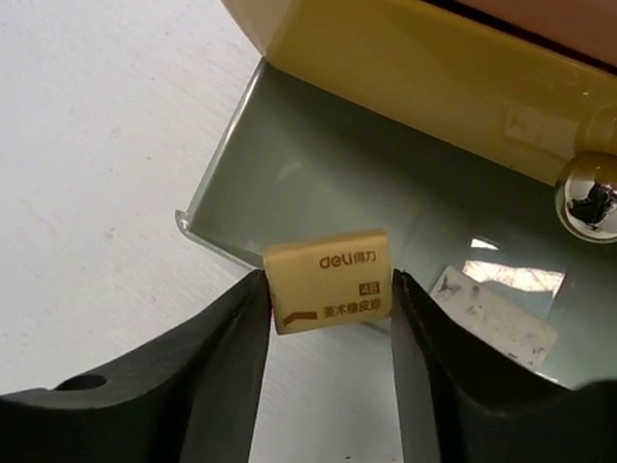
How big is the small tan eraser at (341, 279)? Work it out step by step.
Actual size ≈ 3.1 cm
Opposite edges: (271, 291), (390, 272)
Apparent size = sqrt((390 - 271)^2 + (291 - 272)^2) = 121 px
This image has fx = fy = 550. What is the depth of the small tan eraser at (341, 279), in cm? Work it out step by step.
Distance from the camera = focal length * actual size / apparent size = 550 * 3.1 / 121 = 14.1 cm
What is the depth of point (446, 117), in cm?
15.2
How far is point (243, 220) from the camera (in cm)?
19.7
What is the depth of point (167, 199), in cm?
28.5
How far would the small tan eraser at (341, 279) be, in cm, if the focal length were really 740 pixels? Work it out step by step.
Distance from the camera = focal length * actual size / apparent size = 740 * 3.1 / 121 = 19.0 cm
